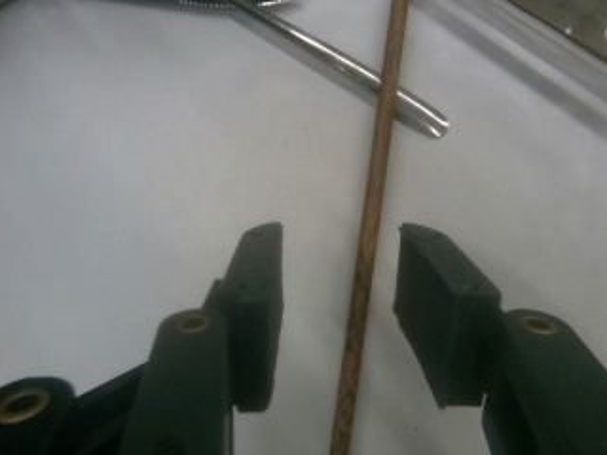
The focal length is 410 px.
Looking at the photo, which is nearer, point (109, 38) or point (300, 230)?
point (300, 230)

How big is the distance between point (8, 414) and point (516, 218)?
141mm

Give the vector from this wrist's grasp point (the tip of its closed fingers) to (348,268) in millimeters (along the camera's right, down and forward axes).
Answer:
(6, 7, 25)

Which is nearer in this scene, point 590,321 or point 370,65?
point 590,321

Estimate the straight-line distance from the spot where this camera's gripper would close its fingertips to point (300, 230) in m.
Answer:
0.034

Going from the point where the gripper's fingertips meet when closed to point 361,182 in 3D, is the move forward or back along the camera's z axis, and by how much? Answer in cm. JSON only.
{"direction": "forward", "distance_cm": 3.5}

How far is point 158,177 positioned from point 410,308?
0.361ft

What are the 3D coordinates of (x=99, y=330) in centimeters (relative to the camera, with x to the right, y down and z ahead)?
(-6.9, 3.5, 14.0)

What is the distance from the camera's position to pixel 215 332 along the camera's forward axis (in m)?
0.066

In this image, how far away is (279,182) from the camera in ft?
0.497

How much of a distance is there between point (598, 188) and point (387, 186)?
0.228 ft

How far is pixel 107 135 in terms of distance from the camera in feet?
0.552

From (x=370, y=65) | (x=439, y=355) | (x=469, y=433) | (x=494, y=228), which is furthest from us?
(x=370, y=65)

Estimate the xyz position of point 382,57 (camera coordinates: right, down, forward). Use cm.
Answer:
(3.2, -6.9, 16.6)

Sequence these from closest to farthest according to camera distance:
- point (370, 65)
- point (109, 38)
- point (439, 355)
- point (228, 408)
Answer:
point (228, 408), point (439, 355), point (370, 65), point (109, 38)

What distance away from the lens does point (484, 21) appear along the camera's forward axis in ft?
0.546

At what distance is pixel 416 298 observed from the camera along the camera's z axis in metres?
0.089

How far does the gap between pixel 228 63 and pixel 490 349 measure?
5.96 inches

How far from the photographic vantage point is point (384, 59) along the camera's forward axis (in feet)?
0.532

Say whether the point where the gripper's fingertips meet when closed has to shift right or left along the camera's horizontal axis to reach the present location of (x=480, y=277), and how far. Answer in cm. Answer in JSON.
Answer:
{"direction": "right", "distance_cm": 2.4}

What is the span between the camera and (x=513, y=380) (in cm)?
6.2

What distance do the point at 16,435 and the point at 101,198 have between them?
122 mm

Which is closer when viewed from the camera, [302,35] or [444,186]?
[444,186]

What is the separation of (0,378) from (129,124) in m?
0.103

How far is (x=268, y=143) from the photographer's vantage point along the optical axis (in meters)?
0.158

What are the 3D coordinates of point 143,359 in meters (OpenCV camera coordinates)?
(-0.053, 0.043, 0.135)

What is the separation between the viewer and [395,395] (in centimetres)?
12.2
